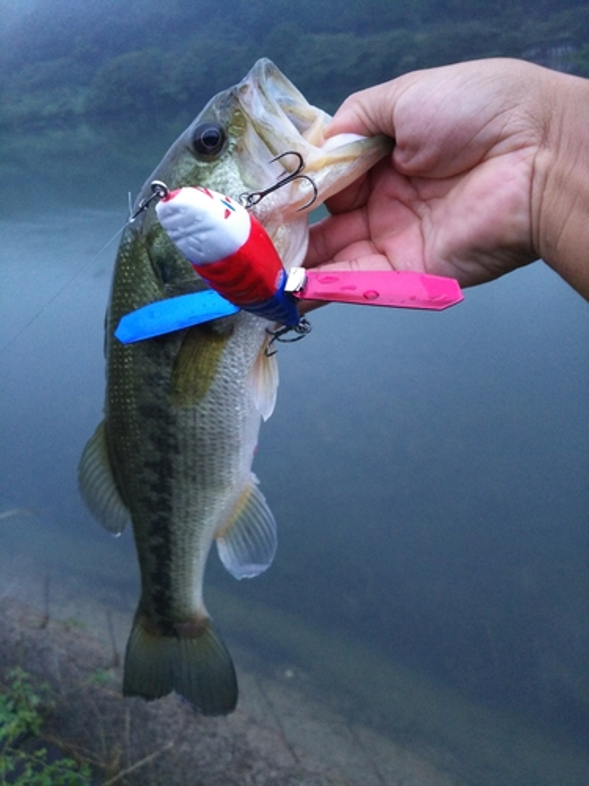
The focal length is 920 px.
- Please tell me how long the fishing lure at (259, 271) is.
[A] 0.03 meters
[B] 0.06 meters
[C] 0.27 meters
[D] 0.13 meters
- D
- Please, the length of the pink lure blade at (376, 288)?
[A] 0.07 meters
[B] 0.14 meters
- A
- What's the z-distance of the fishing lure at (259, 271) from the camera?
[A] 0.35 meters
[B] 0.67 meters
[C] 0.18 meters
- A
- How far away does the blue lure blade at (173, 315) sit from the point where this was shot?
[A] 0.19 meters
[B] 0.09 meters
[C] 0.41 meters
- C
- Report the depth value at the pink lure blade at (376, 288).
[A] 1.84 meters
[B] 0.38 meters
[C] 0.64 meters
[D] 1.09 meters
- B
